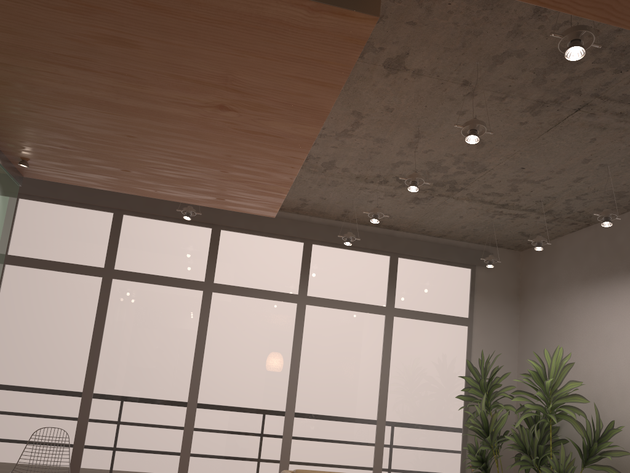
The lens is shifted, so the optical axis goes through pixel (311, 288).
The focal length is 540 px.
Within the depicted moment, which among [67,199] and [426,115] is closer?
[426,115]

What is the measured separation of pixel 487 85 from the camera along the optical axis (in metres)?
3.25

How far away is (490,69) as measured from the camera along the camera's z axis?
3093mm

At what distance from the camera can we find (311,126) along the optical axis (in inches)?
91.7

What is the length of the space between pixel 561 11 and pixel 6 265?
5319mm

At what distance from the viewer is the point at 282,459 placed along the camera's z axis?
566cm

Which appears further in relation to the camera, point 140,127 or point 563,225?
point 563,225

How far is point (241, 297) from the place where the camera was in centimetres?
583

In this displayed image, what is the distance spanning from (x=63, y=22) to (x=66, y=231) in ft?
13.5

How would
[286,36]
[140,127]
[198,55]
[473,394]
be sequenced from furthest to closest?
1. [473,394]
2. [140,127]
3. [198,55]
4. [286,36]

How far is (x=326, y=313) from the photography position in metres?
6.00

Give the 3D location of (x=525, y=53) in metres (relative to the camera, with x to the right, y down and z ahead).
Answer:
(1.15, -1.27, 2.92)

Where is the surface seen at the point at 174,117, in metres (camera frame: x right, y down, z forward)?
(-0.60, -0.75, 2.38)

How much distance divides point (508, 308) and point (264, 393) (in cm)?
306

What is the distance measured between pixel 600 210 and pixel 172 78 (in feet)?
14.4

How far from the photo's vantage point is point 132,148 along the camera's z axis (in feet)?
9.05

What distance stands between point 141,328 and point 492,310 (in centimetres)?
399

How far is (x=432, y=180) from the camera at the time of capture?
187 inches

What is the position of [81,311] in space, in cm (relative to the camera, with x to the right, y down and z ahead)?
(-231, 23, 547)

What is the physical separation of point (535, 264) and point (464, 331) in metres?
1.13

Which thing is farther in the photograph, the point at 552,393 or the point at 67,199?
the point at 67,199

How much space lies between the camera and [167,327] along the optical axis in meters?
5.62

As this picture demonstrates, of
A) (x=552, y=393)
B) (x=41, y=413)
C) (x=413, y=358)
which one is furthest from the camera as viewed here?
(x=413, y=358)
